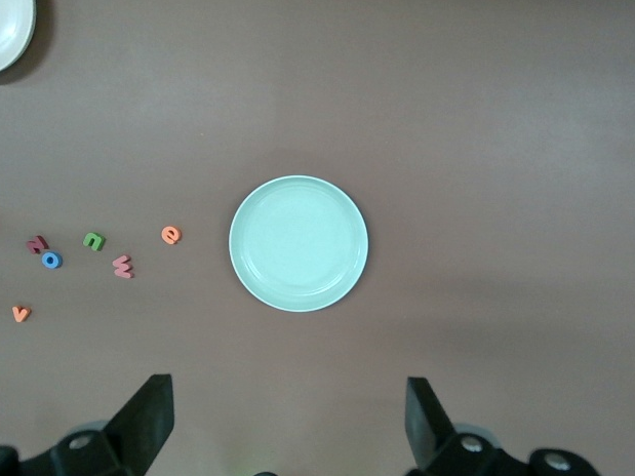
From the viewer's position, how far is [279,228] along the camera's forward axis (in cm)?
58.4

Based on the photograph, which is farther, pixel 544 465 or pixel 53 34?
pixel 53 34

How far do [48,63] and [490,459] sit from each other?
0.697 m

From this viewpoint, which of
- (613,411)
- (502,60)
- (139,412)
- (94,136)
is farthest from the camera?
(613,411)

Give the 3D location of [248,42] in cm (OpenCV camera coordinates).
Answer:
(-9.4, -26.9, 54.5)

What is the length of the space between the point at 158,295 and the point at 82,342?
6.07 inches

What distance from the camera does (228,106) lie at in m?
0.561

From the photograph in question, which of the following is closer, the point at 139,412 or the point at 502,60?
the point at 139,412

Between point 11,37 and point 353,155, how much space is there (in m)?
0.496

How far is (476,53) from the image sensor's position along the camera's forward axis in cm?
53.7

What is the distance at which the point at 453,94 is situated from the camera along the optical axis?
547 mm

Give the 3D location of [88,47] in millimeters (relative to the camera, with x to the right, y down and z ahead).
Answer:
(-320, -267, 555)

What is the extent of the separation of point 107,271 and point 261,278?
0.242m

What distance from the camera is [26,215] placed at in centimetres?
60.1

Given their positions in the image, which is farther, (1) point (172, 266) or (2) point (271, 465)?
(2) point (271, 465)

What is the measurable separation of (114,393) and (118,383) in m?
0.021

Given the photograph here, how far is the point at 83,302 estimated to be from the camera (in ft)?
2.044

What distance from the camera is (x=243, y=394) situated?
0.639 metres

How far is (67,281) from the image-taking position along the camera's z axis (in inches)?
24.31

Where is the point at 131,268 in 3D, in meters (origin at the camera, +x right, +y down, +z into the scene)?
(-0.286, 0.047, 0.610)

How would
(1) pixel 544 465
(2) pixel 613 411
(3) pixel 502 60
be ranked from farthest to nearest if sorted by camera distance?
(2) pixel 613 411 → (3) pixel 502 60 → (1) pixel 544 465

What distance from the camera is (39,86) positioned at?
567 millimetres

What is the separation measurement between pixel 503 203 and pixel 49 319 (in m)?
0.722
